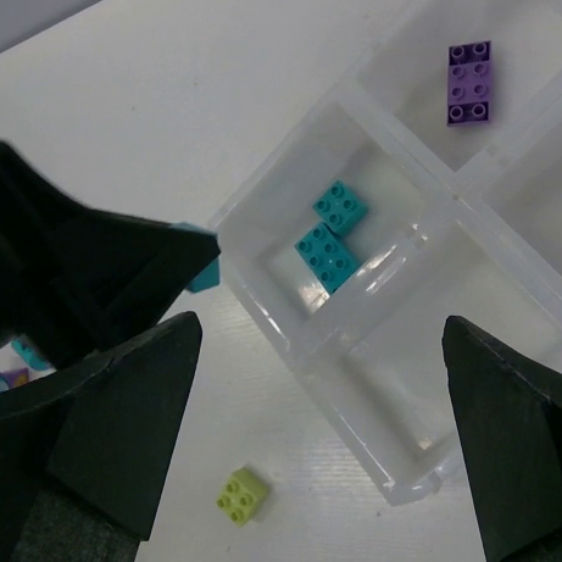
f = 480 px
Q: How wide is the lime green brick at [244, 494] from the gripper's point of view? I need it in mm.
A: 37 mm
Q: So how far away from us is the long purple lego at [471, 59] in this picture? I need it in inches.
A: 14.2 in
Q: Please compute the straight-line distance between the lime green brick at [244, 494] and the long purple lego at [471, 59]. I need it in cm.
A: 39.1 cm
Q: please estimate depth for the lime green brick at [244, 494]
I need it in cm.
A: 39.4 cm
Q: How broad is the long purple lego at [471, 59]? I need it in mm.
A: 30 mm
